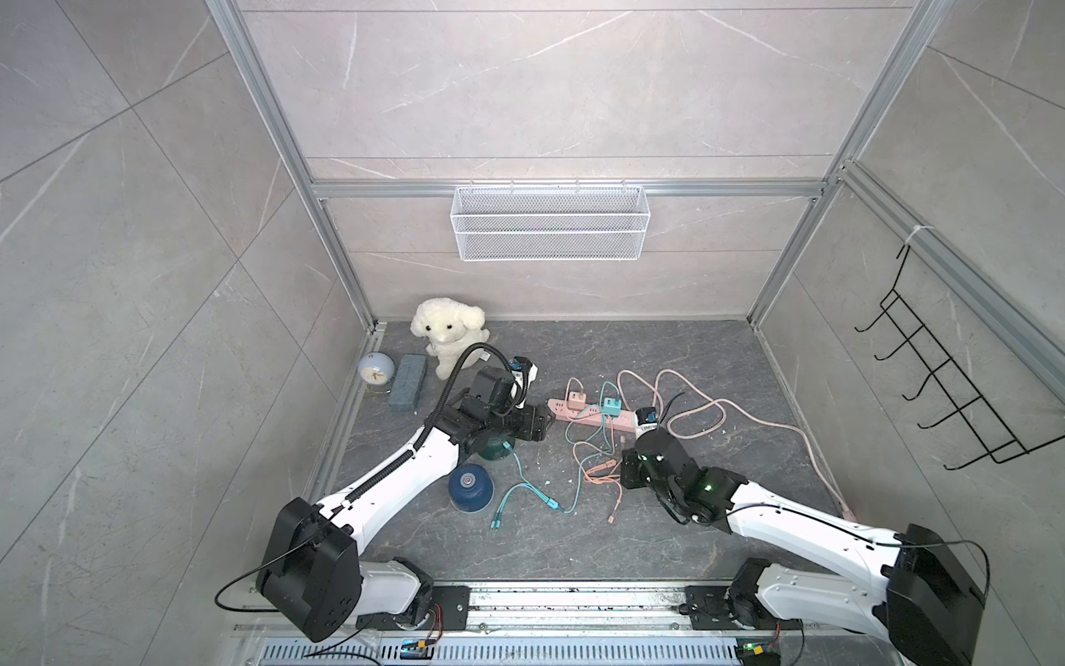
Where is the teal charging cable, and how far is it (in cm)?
(552, 504), 86.8 cm
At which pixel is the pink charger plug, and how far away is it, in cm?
(577, 400), 96.8 cm
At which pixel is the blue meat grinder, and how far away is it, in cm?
(470, 488), 78.7 cm
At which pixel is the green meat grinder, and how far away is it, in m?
(491, 448), 0.846 m
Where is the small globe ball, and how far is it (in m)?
(378, 368), 1.028 m
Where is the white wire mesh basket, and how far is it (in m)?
(510, 230), 0.956 m
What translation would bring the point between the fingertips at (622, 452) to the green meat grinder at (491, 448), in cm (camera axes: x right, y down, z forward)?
-27.4, -0.9, 0.2
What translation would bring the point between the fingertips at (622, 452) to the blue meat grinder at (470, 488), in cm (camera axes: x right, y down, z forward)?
-30.7, 5.6, -5.8
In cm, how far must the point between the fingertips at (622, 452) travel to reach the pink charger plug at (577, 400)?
17.7
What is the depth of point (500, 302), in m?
1.245
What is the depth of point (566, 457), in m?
0.951
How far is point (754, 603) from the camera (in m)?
0.639
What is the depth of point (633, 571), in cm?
79.6
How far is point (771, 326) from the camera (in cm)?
123.1
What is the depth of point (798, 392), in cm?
110.9
